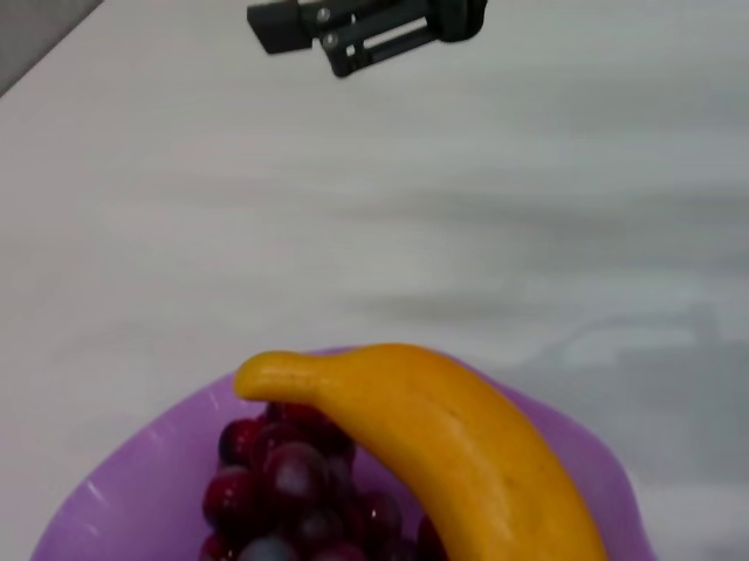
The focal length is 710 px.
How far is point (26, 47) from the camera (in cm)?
62.7
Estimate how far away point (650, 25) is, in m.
0.473
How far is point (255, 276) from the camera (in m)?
0.385
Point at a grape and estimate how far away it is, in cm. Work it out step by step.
Position in the image: (295, 472)
Edges: (280, 447), (311, 508)
Size in pixels = √((311 − 280)² + (508 − 447)²) = 68 px
True size ≈ 1.9 cm
Distance = focal length × true size ÷ size in pixels = 710 × 1.9 ÷ 68 = 19.8 cm
